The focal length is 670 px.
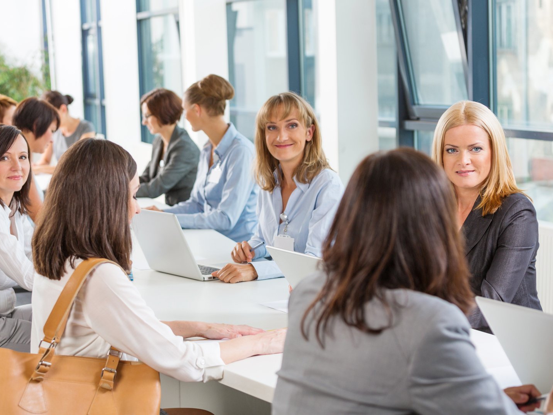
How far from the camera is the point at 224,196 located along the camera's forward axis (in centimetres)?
352

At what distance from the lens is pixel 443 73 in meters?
4.12

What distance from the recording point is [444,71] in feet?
13.5

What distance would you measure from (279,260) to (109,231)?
56 centimetres

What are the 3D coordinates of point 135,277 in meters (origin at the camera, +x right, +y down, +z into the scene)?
(-0.54, 0.27, 2.59)

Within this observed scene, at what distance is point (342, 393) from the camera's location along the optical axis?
1014mm

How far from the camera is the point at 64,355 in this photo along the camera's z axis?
150 cm

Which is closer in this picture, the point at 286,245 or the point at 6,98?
the point at 286,245

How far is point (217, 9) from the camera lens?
618 cm

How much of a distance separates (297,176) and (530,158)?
5.42ft

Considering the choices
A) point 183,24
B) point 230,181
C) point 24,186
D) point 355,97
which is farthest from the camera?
point 183,24

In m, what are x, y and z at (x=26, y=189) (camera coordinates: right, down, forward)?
(-0.99, -0.07, 2.68)

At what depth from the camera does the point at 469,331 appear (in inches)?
38.9

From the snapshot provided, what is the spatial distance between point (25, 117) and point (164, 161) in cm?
91

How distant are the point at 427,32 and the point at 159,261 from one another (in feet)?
7.99

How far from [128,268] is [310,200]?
3.65ft

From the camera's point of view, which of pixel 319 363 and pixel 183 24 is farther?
pixel 183 24

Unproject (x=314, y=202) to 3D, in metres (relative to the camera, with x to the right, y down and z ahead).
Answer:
(0.15, -0.02, 2.59)

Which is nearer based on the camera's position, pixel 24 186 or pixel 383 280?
pixel 383 280

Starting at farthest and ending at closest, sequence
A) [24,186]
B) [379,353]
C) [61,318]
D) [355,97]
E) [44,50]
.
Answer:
[44,50], [355,97], [24,186], [61,318], [379,353]

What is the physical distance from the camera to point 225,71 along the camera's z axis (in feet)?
20.6

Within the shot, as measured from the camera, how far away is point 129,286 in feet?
4.98

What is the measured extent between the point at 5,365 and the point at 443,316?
3.15 feet
